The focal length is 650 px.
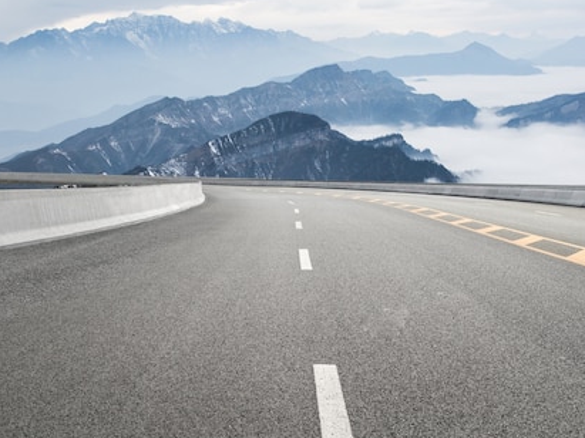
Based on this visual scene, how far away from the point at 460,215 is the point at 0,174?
58.1 metres

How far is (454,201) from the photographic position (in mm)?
29046

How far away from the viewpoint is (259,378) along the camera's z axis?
13.9 ft

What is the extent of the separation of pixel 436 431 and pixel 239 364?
163 centimetres

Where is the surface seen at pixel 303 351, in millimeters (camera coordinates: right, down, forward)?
(88, 973, 4817)

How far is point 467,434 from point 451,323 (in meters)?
2.40

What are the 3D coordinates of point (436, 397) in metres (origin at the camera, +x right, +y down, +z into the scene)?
(0.85, 1.05, 3.83)

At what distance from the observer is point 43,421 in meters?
3.58

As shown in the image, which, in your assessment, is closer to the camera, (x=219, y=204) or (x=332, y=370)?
(x=332, y=370)

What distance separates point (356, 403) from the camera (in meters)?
3.74

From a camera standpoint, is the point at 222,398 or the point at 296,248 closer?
the point at 222,398

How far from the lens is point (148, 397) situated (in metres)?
3.91

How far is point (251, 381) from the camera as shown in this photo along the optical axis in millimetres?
4180

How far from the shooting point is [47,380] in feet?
14.0

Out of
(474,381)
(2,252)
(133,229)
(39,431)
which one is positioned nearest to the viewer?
(39,431)

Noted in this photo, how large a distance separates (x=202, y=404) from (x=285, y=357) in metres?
1.02

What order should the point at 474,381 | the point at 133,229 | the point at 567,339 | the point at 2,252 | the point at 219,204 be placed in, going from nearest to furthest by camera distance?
the point at 474,381 → the point at 567,339 → the point at 2,252 → the point at 133,229 → the point at 219,204

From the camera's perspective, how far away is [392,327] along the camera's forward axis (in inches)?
217

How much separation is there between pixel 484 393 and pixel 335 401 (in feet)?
2.98

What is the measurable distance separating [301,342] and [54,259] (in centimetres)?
589

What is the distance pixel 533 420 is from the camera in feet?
11.4

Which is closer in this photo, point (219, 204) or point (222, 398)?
point (222, 398)

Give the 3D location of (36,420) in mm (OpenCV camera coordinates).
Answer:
(-1358, 1069, 3596)
